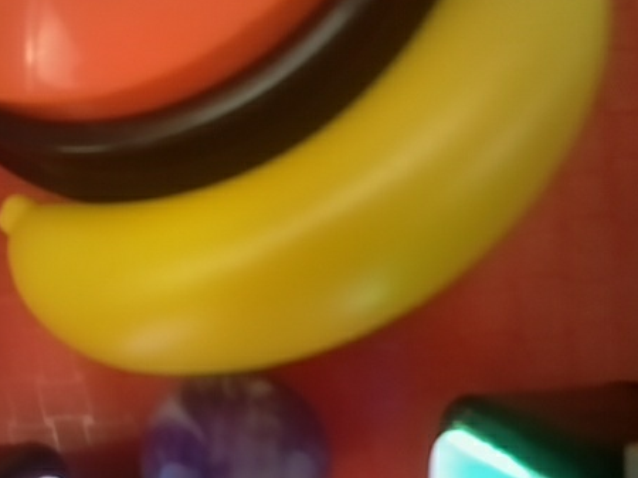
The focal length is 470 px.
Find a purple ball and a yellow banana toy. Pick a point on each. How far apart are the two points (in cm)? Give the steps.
Purple ball: at (233, 464), depth: about 5.8 cm
Yellow banana toy: at (311, 227), depth: about 5.3 cm
Offset across the image: about 3.0 cm
Depth offset = 5.8 - 5.3 = 0.5 cm
Straight-line distance = sqrt(offset across the image^2 + depth offset^2) = sqrt(3.0^2 + 0.5^2) = 3.0 cm
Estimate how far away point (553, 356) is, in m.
0.072
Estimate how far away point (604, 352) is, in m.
0.071
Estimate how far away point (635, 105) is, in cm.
6.6
